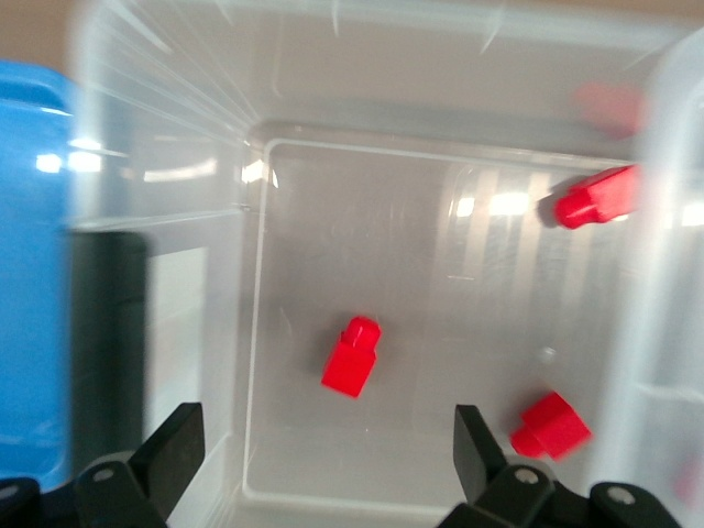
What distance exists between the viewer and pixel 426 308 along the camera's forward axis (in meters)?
0.355

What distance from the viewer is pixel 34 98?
31.9 centimetres

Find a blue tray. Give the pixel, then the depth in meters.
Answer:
(28, 275), 0.351 meters

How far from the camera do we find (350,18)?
17.0 centimetres

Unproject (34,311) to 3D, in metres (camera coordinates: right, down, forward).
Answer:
(-0.270, 0.036, 0.355)

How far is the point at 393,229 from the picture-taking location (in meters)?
0.345

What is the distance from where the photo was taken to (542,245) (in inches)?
13.66

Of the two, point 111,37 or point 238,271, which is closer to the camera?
point 111,37

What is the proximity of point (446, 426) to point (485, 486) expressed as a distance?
0.276 m

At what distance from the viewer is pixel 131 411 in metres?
0.191

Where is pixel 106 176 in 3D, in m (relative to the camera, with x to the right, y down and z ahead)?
(-0.107, -0.039, 0.181)

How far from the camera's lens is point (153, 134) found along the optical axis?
0.691ft

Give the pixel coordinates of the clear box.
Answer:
(264, 143)

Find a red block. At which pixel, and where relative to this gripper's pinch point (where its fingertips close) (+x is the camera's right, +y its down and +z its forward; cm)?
(352, 355), offset (0.8, 0.3, 15.4)

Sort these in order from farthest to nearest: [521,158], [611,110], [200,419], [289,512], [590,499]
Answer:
1. [289,512]
2. [521,158]
3. [611,110]
4. [200,419]
5. [590,499]

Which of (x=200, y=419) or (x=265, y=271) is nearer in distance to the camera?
(x=200, y=419)

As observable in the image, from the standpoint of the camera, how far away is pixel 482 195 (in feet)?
1.117

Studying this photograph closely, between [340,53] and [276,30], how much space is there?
33 mm

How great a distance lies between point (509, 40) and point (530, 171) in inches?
6.92

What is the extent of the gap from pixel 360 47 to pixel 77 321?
0.565 feet
